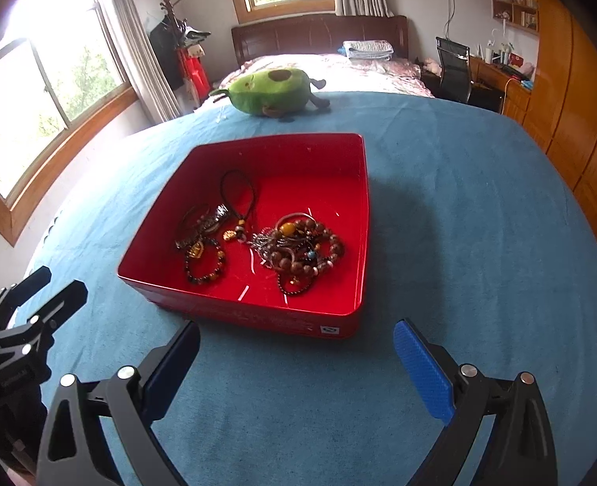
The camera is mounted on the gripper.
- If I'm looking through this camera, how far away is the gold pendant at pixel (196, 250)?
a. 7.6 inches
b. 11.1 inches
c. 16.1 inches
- b.
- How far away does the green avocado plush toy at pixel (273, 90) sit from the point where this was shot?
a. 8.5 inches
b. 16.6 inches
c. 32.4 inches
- b.
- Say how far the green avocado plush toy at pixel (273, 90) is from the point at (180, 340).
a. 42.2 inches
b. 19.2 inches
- b.
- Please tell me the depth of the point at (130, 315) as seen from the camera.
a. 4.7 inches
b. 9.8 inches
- b.
